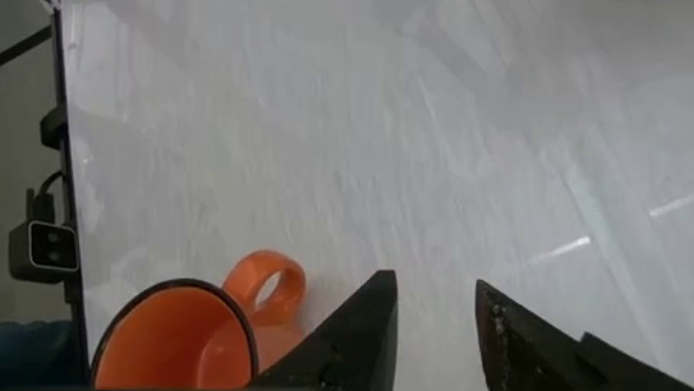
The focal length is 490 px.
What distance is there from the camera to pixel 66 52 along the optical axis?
22.27 inches

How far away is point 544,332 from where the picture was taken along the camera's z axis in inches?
2.87

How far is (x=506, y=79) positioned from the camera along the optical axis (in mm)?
361

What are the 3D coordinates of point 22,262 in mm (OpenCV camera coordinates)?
(-268, 56, 423)

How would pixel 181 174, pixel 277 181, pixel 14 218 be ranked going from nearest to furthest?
pixel 277 181 < pixel 181 174 < pixel 14 218

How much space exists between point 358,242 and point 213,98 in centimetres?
20.5

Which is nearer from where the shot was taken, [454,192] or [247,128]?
[454,192]

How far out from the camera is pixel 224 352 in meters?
0.360

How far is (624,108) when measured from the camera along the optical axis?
322 mm

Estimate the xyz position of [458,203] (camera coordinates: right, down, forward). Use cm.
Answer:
(8.0, 0.6, 34.6)

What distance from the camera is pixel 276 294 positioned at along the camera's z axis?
0.334m

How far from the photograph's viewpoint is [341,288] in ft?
1.183

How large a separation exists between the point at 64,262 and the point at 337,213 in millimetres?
253

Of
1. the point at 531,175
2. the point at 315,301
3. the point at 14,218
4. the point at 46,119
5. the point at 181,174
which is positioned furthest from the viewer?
the point at 14,218

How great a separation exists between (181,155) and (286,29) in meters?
0.149

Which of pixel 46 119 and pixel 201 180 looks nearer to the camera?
pixel 201 180

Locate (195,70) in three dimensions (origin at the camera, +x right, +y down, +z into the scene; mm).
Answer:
(-144, -119, 483)

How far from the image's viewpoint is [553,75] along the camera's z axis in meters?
0.348

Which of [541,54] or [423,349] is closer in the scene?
[423,349]

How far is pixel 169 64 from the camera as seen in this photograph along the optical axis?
499 millimetres

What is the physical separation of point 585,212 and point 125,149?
0.409 metres

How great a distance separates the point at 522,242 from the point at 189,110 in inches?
12.67

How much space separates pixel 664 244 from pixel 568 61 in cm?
14.4
